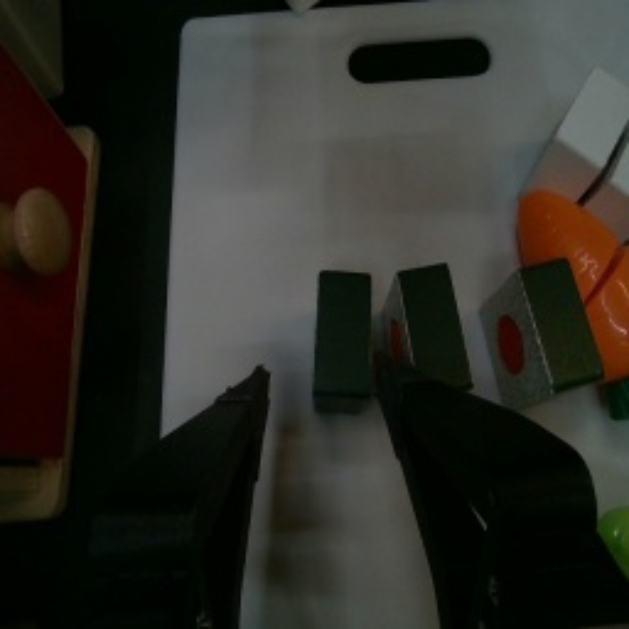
### Find out if the spot at (210, 101) is farther than 20 inches from the camera
(Y/N)
N

### Can you tell how far the spot at (475, 318) is from the camera in inches?
approx. 7.1 inches

### Depth reading at the spot at (242, 77) in inches?
approx. 8.4 inches

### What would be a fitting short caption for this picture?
Gripper reaching for toy sushi pieces

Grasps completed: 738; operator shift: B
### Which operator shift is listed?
Shift B

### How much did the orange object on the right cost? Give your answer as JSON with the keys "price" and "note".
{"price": null, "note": "The photo can't show what it cost."}

### Check: the board at (271, 173) nearer than 5 inches to camera? (Y/N)
N

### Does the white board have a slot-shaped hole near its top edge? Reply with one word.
Yes

